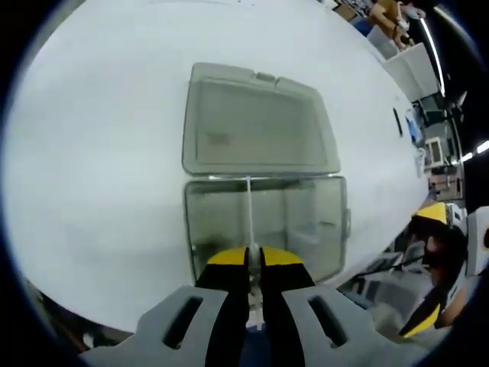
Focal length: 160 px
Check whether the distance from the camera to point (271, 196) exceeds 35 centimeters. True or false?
false
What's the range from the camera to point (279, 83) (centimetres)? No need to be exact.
It's 17 centimeters away.
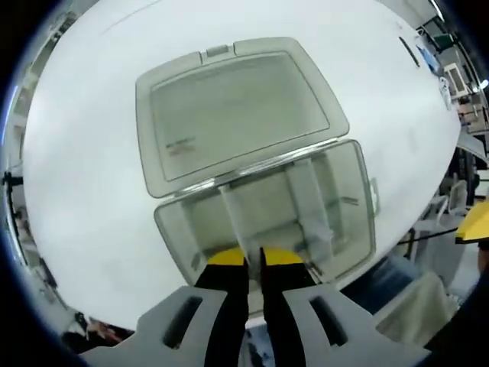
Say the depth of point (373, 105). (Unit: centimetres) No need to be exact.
Around 16 centimeters.
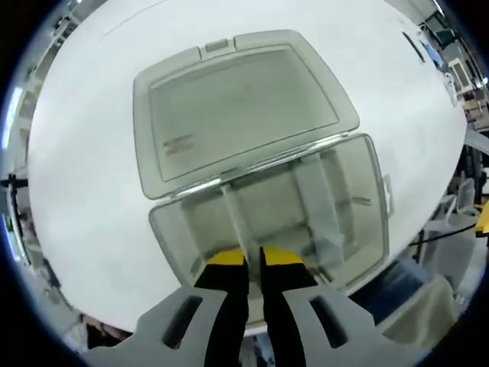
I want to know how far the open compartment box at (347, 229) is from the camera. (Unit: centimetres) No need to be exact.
That's 14 centimeters.
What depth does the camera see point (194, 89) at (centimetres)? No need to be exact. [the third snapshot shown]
Point (194, 89) sits about 11 centimeters away.
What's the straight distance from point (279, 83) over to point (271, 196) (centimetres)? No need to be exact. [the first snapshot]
It comes to 13 centimeters.
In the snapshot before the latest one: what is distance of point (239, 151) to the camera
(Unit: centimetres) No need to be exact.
Around 12 centimeters.
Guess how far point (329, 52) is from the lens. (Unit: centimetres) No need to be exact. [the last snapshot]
It's about 14 centimeters away.
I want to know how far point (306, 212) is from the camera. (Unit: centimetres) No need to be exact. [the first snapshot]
Close to 19 centimeters.
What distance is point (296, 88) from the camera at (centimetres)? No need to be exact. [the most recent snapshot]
Maybe 12 centimeters.
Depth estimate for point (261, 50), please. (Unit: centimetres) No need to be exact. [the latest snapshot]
Maybe 12 centimeters.
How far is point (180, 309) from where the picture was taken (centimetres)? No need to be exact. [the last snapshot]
Its depth is about 5 centimeters.
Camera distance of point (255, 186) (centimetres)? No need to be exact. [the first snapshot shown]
I'd estimate 17 centimeters.
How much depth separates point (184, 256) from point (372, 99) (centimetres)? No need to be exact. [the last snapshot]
4 centimeters more distance.
